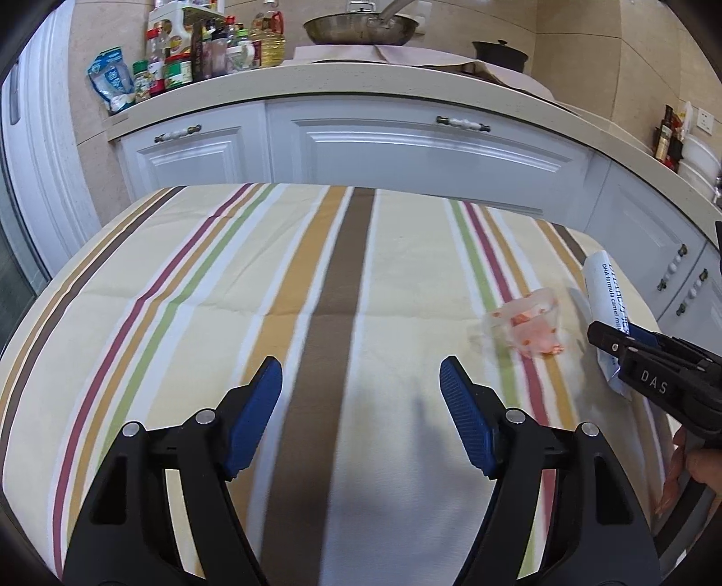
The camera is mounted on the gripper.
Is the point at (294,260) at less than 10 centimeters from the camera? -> No
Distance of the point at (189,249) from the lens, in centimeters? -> 24.3 centimeters
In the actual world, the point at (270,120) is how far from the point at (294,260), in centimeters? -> 39.9 centimeters
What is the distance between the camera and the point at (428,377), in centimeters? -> 15.7 centimeters
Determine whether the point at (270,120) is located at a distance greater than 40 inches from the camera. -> No
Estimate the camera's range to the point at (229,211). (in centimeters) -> 30.0 centimeters
